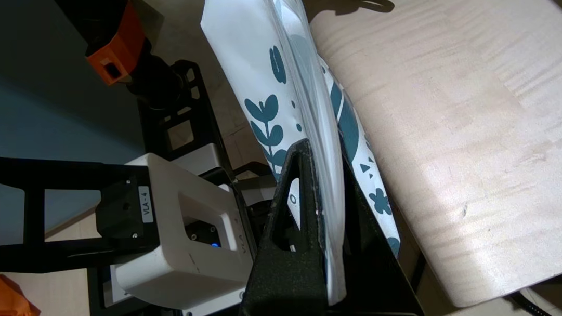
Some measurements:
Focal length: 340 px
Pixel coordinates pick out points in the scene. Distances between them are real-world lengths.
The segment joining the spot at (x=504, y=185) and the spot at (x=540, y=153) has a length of 1.6 inches.
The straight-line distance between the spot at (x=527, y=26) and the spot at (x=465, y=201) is 7.2 inches.
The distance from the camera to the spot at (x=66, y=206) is 50.8 inches.
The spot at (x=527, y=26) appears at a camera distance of 12.3 inches.
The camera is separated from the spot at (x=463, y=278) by 10.7 inches.
